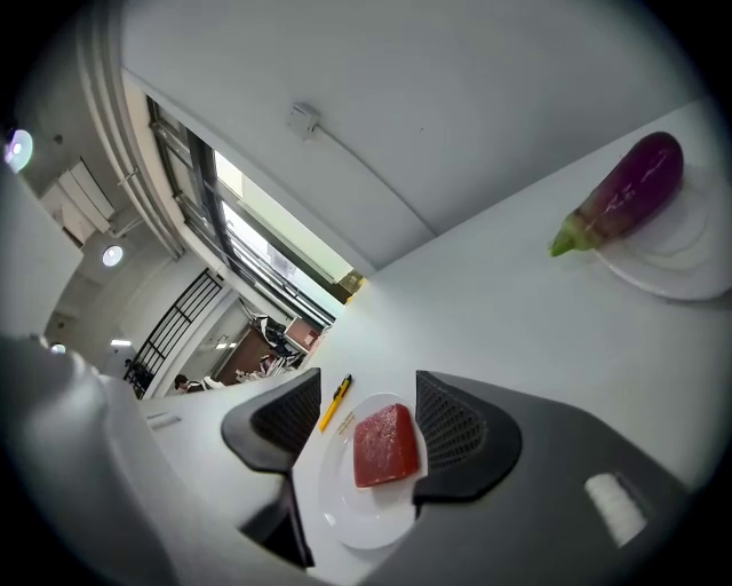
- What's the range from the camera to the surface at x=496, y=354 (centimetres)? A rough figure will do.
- Somewhere near 11 centimetres.
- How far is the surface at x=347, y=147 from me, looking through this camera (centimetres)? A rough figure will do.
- 40 centimetres from the camera.
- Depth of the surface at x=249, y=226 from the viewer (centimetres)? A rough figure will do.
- It's about 147 centimetres away.
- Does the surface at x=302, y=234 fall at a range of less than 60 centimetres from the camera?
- Nope.
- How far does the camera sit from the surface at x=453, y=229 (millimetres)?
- Its depth is about 363 millimetres.
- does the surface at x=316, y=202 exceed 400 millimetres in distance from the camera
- Yep.
